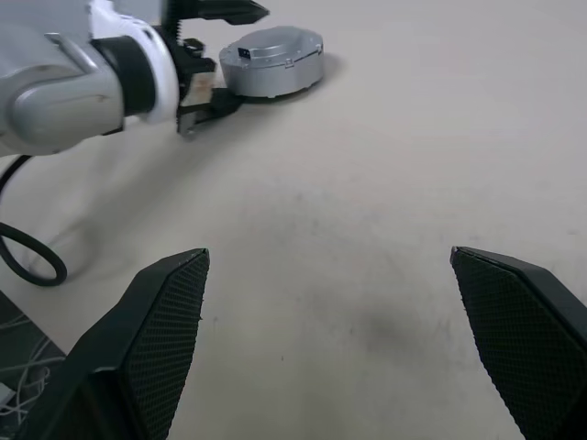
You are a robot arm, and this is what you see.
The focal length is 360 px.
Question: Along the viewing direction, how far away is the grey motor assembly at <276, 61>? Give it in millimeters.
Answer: Roughly 289 mm.

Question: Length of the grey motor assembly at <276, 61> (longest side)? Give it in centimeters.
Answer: Around 8.6 cm long.

